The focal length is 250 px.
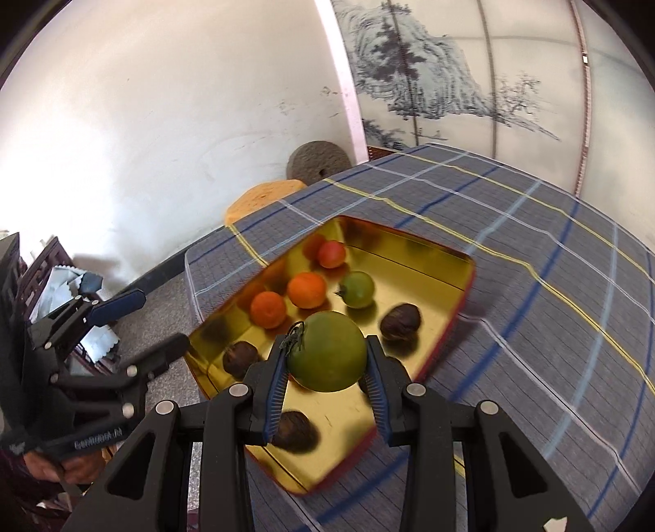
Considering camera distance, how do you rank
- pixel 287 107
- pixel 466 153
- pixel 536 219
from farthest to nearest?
pixel 287 107, pixel 466 153, pixel 536 219

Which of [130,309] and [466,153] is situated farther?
[466,153]

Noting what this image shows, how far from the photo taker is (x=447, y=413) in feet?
0.209

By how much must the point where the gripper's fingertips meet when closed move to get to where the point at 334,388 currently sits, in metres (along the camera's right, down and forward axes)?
(0.002, 0.011, -0.030)

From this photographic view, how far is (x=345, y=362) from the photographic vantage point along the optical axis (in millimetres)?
96

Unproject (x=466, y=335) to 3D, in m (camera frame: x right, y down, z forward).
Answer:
(0.122, 0.051, 0.191)

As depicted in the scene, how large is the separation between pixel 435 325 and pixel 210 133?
1.537m

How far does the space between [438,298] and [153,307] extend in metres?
1.699

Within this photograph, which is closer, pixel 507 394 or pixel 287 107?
pixel 507 394

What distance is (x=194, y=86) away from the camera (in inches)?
38.24

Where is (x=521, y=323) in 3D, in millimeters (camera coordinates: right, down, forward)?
(186, 44, 183)

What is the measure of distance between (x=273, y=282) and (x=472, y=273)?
0.199 meters

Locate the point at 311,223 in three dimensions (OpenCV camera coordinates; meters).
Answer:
(-0.023, -0.085, 0.394)

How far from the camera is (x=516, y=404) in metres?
0.140

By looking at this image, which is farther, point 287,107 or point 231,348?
point 287,107

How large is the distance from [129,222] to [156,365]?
1.624m

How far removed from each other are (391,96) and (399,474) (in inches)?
62.82

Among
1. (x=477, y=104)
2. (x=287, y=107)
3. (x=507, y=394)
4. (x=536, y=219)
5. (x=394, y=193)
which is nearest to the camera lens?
(x=507, y=394)

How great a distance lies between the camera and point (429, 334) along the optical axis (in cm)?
21.2

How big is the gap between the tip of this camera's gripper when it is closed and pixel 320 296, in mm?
123

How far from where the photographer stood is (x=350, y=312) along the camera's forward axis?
251 millimetres

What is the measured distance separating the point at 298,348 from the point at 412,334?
0.428 feet

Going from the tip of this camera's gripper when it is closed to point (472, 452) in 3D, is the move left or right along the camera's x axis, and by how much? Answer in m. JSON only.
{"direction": "right", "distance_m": 0.045}

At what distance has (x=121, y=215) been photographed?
115.6 cm

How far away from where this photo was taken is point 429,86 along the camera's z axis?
2.978 ft

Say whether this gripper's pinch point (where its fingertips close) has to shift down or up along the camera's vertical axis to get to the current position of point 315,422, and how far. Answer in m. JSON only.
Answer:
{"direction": "down", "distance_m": 0.081}

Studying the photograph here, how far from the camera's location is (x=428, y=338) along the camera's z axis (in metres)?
0.209
